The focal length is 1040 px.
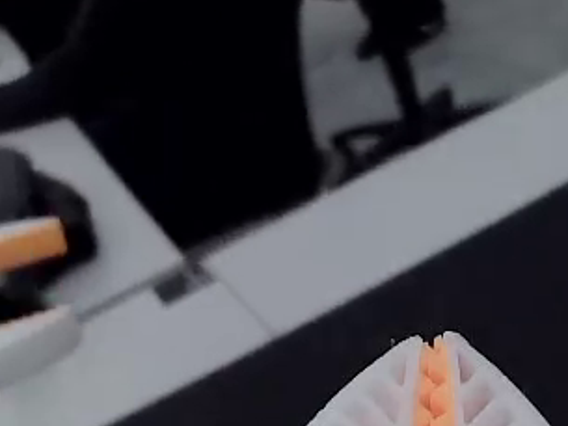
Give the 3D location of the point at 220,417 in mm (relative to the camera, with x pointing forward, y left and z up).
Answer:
(628, 41, -127)

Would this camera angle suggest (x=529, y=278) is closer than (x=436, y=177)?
Yes

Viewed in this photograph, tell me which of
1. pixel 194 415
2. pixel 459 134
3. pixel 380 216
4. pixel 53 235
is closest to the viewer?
pixel 53 235

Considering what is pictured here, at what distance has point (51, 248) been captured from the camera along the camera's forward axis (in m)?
0.45

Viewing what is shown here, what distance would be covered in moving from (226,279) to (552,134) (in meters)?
0.29

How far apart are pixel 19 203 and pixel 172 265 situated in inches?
7.27

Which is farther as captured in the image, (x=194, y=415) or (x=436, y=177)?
(x=436, y=177)

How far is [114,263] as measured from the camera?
0.92 metres

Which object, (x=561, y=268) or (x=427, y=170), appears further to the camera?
(x=427, y=170)

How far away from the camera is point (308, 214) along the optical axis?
0.87 m

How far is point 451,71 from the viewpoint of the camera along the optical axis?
3372mm

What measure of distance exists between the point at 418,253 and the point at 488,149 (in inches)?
6.25

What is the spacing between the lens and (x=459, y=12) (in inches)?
155.99

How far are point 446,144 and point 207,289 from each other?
25.6 centimetres

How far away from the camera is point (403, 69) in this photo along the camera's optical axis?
2505mm

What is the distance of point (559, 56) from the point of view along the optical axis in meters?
3.16

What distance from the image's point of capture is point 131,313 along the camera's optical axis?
2.667 feet

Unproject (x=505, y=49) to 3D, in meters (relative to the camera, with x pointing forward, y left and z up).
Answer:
(3.388, -0.741, 0.553)

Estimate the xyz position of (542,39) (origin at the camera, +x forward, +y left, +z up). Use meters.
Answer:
(3.340, -0.859, 0.581)

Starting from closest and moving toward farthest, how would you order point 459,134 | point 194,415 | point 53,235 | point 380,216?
point 53,235, point 194,415, point 380,216, point 459,134

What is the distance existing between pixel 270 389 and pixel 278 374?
0.050 feet

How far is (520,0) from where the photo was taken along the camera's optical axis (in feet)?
12.57

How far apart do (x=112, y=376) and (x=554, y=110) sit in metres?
0.45
